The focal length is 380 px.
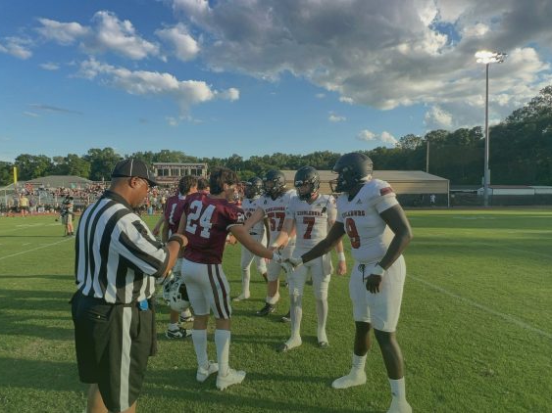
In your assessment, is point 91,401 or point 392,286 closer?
point 91,401

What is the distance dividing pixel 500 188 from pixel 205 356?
73329mm

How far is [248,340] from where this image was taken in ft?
19.1

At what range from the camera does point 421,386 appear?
432cm

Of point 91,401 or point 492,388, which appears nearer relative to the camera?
point 91,401

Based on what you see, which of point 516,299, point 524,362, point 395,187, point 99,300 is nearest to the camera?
point 99,300

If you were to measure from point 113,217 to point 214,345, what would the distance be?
3.57 meters

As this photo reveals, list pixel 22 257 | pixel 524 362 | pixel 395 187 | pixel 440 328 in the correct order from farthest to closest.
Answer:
pixel 395 187
pixel 22 257
pixel 440 328
pixel 524 362

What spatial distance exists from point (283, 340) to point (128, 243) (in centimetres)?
386

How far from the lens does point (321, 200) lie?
598 centimetres

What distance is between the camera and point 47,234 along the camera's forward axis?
2093 centimetres

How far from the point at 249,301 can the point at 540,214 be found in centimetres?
3745

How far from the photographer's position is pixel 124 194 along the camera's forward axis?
2862 millimetres

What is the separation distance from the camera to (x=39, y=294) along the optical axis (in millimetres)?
8245

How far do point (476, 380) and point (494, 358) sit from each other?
0.83m

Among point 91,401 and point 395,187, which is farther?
point 395,187

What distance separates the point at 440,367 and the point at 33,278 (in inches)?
382

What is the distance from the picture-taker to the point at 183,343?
565cm

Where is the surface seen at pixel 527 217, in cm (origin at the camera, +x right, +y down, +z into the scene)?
(2040, 92, 3158)

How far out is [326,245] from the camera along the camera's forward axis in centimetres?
446

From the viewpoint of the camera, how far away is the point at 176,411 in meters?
3.78

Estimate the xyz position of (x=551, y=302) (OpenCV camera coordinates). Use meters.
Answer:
(5.39, 1.90, 7.65)

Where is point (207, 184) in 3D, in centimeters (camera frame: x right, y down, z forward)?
(-120, -38, 662)
